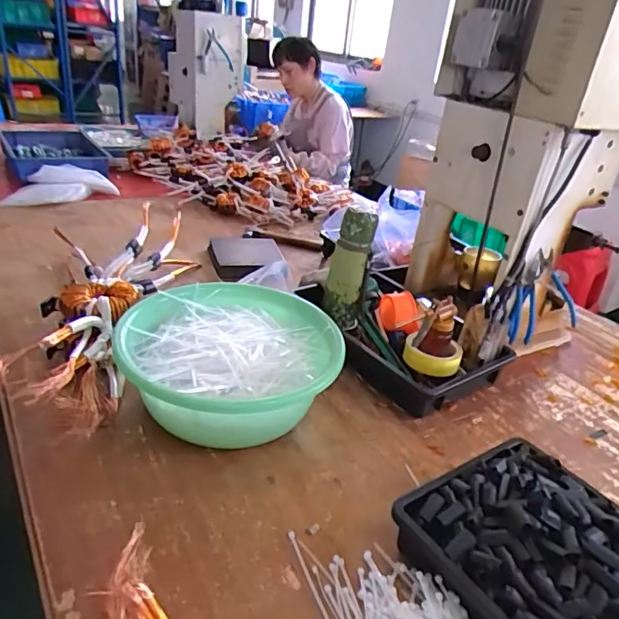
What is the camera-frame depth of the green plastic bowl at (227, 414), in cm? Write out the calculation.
Edges: (113, 357), (345, 357)
Physical size across the line of sight ≈ 33.8 cm
Apparent size = 345 - 113 = 232 px
Focal length ≈ 510 px
Distance from the camera = focal length · physical size / apparent size = 510 · 33.8 / 232 = 74.3 cm
